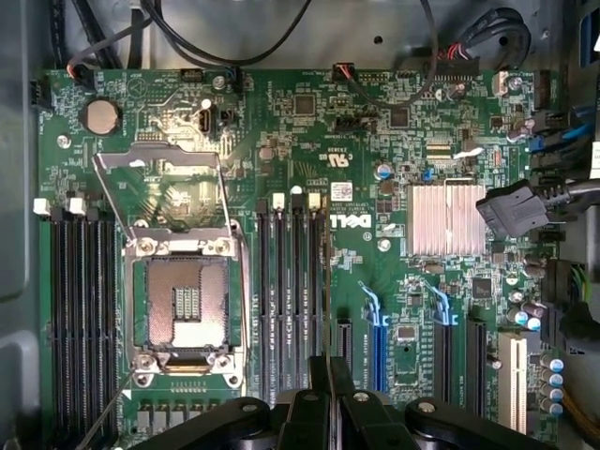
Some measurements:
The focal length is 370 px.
Does the ram @ x=316, y=281 fall at a range of less than 30 centimetres from the camera?
yes
Could you estimate how far the socket @ x=187, y=300 is from the camera? No need to be exact.
23 centimetres
Compute the depth of the surface at x=30, y=151 in camera coordinates. No need to be exact.
22 centimetres
Say the depth of the surface at x=427, y=171. No need to be exact.
22 centimetres
What's the camera depth reading for the surface at x=74, y=298? No need to be exact.
22 centimetres
